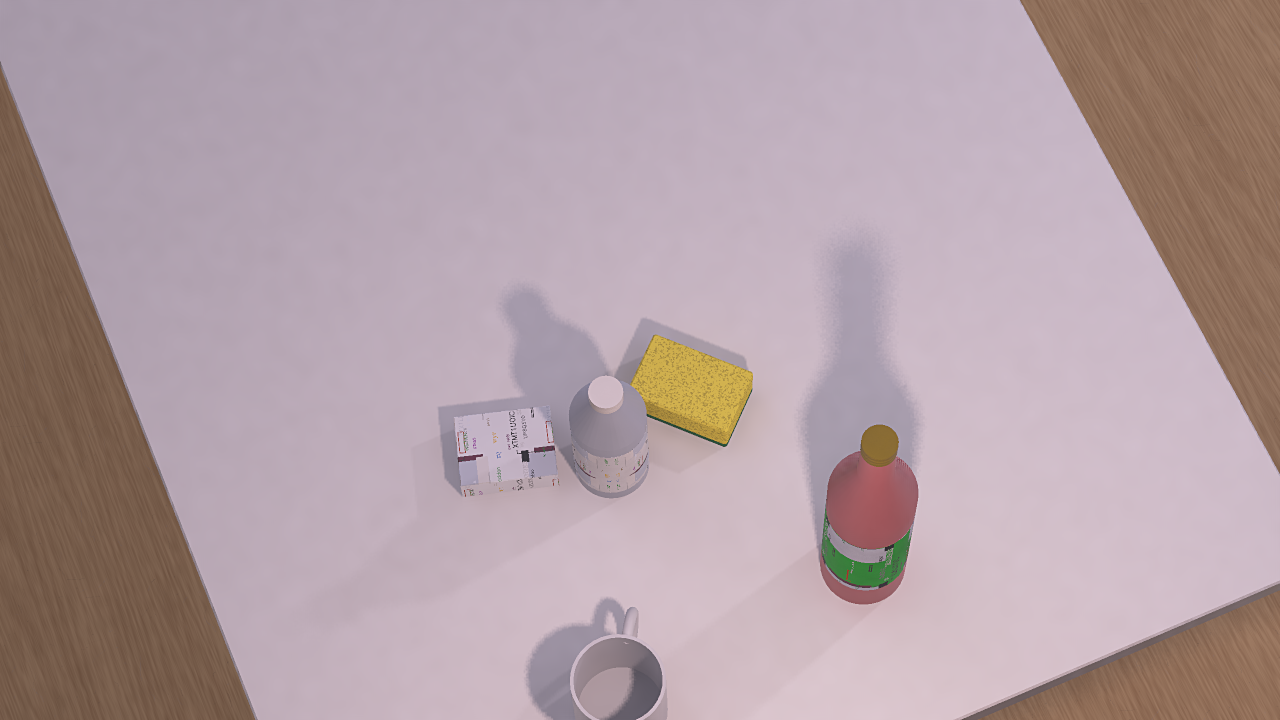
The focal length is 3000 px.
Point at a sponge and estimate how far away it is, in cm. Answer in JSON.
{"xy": [692, 390], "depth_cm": 269.4}
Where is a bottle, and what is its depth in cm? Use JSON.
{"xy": [609, 437], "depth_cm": 257.9}
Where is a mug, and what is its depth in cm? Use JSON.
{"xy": [619, 678], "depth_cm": 262.8}
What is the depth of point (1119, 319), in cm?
275.4
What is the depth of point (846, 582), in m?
2.61
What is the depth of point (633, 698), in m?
2.62
